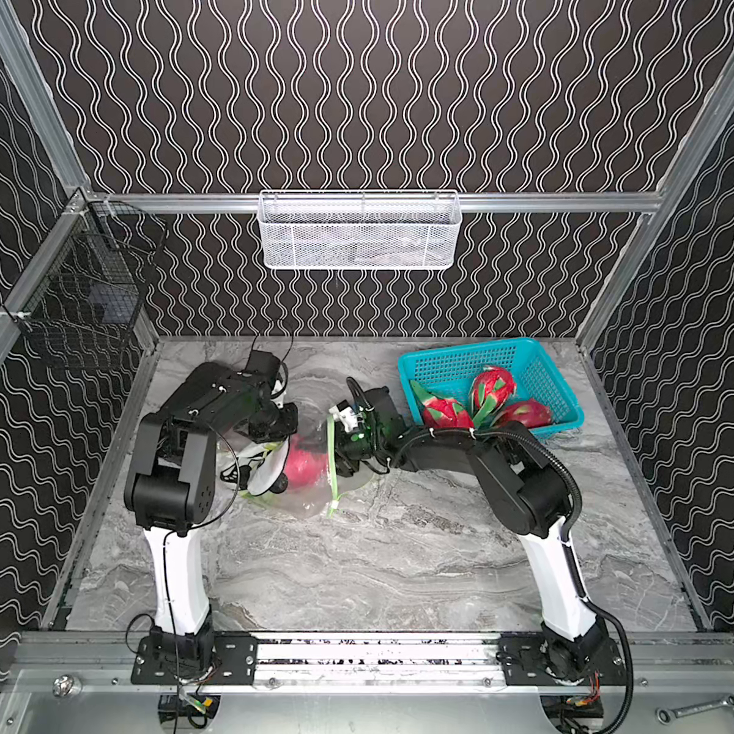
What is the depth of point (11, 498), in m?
0.75
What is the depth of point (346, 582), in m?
0.85
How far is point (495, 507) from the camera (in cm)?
59.7
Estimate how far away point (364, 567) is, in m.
0.86
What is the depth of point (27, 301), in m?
0.74
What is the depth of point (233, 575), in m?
0.85
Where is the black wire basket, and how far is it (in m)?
(92, 292), 0.927 m
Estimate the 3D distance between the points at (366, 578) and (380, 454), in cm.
23.9
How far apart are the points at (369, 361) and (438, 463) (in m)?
0.52
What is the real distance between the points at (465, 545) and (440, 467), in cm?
27.7
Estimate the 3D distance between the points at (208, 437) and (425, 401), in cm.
56.9
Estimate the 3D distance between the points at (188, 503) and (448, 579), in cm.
53.6
